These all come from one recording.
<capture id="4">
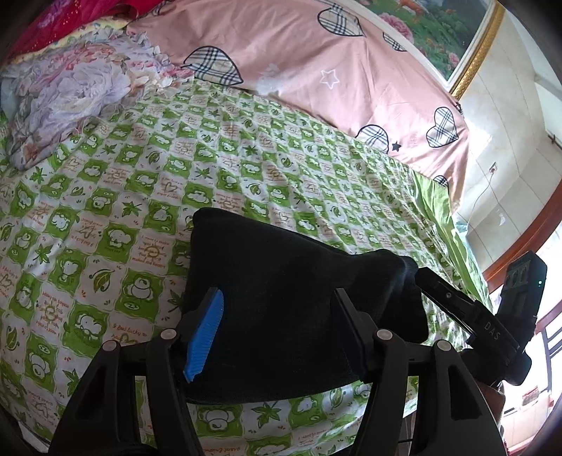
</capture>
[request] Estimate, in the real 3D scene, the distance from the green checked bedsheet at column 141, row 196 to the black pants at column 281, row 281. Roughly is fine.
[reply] 0.19 meters.
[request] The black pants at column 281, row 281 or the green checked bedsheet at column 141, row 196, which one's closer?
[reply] The black pants.
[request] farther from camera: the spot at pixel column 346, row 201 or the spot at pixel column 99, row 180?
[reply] The spot at pixel column 346, row 201.
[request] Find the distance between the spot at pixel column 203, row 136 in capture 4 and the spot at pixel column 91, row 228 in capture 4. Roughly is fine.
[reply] 0.25 meters.
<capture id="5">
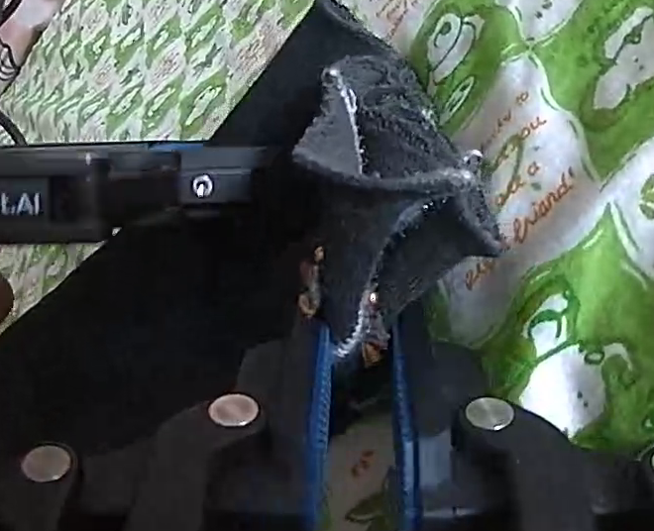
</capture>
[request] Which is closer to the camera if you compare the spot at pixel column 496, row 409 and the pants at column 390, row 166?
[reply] The spot at pixel column 496, row 409.
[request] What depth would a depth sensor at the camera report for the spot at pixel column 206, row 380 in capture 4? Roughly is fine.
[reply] 0.10 meters.
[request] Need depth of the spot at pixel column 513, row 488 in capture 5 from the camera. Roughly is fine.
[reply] 0.07 meters.
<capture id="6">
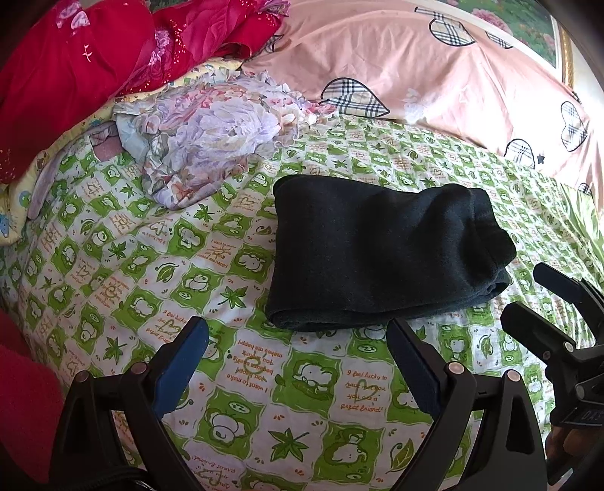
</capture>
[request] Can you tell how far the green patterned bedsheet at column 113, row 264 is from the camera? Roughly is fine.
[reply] 0.21 meters.
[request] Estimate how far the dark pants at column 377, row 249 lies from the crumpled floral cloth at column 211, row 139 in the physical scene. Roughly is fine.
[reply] 0.29 meters.
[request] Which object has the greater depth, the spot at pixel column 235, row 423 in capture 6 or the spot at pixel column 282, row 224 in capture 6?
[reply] The spot at pixel column 282, row 224 in capture 6.
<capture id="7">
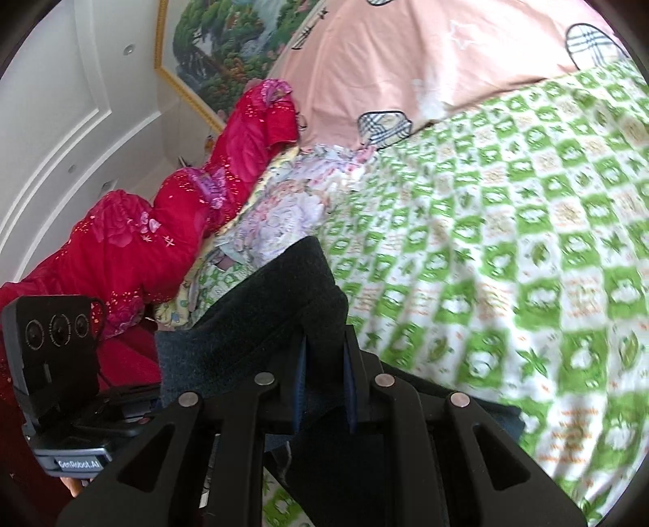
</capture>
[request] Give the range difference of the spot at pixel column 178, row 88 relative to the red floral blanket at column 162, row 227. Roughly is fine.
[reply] 0.64 meters.
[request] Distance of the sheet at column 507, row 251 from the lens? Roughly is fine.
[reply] 0.18 meters.
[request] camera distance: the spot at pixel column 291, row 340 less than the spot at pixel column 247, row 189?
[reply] Yep.
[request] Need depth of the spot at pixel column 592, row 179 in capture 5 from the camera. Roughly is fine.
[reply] 0.10 meters.
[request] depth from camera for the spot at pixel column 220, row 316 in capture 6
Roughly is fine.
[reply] 0.18 meters.
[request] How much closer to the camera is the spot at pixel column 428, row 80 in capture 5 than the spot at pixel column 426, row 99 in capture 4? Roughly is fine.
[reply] 0.40 meters.
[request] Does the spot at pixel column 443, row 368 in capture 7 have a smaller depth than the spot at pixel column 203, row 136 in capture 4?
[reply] Yep.
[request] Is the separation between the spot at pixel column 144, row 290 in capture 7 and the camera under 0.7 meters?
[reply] Yep.
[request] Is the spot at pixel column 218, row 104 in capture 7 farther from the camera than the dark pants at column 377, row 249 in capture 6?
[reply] Yep.
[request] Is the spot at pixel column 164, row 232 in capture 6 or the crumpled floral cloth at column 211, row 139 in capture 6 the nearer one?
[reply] The spot at pixel column 164, row 232 in capture 6.
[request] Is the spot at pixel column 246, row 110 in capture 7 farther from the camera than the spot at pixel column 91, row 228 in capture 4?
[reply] Yep.
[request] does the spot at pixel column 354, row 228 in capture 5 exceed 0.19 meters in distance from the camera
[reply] Nope.
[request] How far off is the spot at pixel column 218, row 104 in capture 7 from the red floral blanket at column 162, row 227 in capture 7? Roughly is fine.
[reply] 1.08 meters.
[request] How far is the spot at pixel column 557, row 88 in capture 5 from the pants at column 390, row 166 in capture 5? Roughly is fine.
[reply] 0.04 meters.
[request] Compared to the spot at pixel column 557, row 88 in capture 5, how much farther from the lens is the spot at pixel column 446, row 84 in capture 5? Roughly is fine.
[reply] 0.03 meters.
